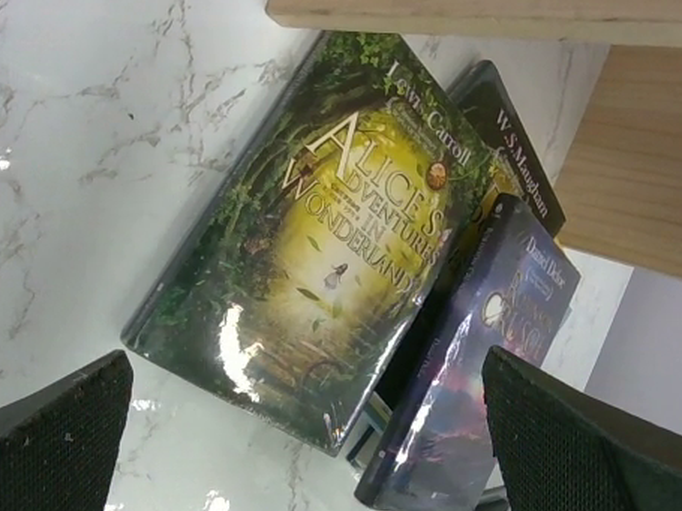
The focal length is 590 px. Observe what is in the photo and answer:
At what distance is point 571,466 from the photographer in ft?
0.314

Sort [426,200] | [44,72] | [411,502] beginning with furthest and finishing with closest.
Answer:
[411,502], [426,200], [44,72]

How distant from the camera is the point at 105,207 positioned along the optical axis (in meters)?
0.250

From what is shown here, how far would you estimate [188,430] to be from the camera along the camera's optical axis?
32.3 centimetres

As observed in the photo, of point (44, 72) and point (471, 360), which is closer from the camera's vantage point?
point (44, 72)

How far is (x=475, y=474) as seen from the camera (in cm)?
44.6

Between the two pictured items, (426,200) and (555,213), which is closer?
(426,200)

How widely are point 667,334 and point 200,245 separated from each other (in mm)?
802

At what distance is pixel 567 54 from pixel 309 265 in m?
0.344

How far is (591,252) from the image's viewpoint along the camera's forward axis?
1.772ft

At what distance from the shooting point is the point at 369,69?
0.319 metres

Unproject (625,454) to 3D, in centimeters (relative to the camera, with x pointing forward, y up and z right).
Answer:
(8.0, -2.7, 3.8)

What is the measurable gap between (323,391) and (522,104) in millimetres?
298

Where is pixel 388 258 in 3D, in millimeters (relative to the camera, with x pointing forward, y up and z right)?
(348, -2, 28)

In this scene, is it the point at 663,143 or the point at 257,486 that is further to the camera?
the point at 663,143

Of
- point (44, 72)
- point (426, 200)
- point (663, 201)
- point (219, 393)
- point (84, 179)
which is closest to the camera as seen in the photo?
point (44, 72)

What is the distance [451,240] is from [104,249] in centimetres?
21.4

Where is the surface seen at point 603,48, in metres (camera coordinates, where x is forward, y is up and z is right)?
(0.566, 0.192, 0.244)

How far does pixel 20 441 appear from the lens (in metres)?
0.087

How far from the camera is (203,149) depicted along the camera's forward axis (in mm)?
279

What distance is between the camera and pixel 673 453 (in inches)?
3.18

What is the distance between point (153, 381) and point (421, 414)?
167 mm

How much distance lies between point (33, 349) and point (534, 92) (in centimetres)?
42.4
